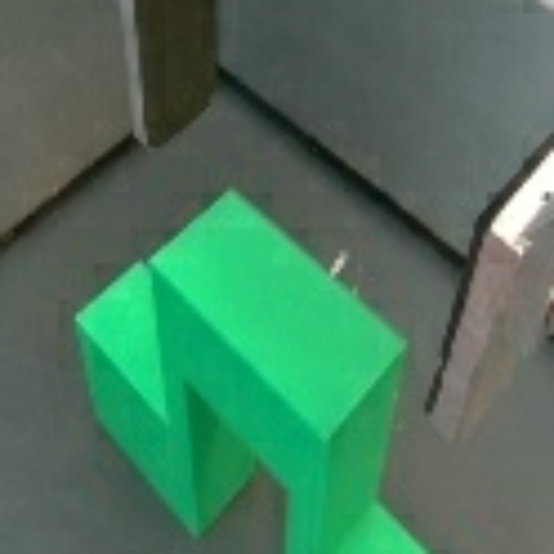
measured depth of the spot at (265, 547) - 0.248 meters
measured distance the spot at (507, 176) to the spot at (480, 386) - 0.192 meters
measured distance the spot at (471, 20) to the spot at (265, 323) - 0.190 meters
